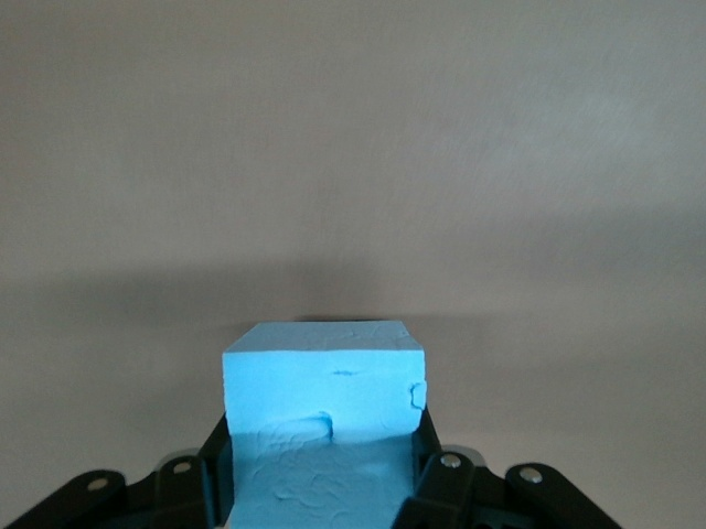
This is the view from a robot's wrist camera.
what is distance of the blue block at (324,413) to the camera
A. 5.8 cm
B. 12.5 cm
C. 2.7 cm
-> B
Depth reading at the spot at (483,344)?
A. 177.9 cm
B. 20.3 cm
C. 41.8 cm
D. 86.2 cm
-> B
Would you say the spot at (271,504) lies more than 6 cm from where the camera is?
A. No
B. Yes
-> B
Compute the depth difference, the spot at (555,32) minus the spot at (209,472).
A. 6.7 cm
B. 3.5 cm
-> A
How far from the camera would you say the spot at (2,201) is?
A. 12.6 cm
B. 20.6 cm
-> B
What's the depth of the spot at (563,54) in this frame?
A. 4.2 cm
B. 8.8 cm
C. 18.6 cm
-> C
depth from camera for the spot at (189,260)
A. 20.3 cm
B. 34.9 cm
-> A
